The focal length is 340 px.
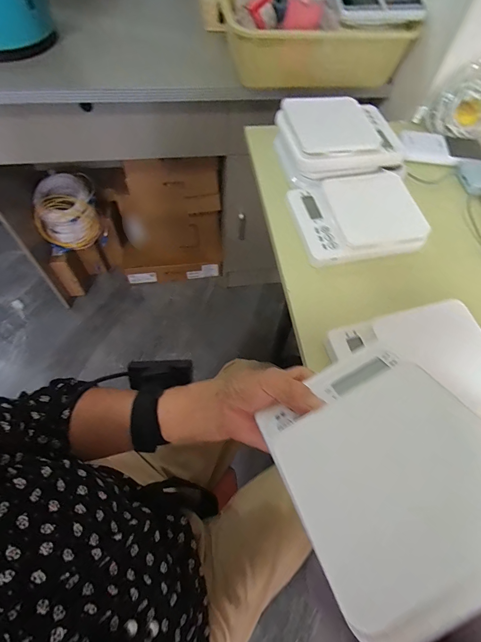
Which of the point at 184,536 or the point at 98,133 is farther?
the point at 98,133

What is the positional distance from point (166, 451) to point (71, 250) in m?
0.914

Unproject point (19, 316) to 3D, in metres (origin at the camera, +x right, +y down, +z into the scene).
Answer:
(-0.836, -0.015, 1.306)

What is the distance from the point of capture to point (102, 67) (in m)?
1.007

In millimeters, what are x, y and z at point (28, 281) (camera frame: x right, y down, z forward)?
(-820, -149, 1339)

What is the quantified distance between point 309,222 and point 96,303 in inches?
42.13

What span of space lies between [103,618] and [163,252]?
3.759 ft

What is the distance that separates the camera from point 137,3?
99.0 cm

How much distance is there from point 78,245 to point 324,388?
1.114 m

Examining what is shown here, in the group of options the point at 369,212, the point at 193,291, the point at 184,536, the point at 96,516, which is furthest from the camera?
the point at 193,291

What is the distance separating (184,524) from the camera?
0.414m

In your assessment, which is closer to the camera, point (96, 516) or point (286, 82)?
point (96, 516)

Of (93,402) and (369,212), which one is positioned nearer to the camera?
(93,402)

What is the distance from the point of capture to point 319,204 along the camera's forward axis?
0.493 meters

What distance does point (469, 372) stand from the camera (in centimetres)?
35.7

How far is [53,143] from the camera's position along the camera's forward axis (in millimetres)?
760

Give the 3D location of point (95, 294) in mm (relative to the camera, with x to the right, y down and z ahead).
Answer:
(-552, -100, 1306)

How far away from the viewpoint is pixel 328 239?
461mm

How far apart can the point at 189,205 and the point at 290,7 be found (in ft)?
1.814

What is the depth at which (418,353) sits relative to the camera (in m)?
0.368

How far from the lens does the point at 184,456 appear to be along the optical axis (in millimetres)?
547

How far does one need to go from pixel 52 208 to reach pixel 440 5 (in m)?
1.068

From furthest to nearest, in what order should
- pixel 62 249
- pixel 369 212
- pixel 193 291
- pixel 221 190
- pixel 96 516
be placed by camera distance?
pixel 193 291 > pixel 62 249 > pixel 221 190 > pixel 369 212 > pixel 96 516
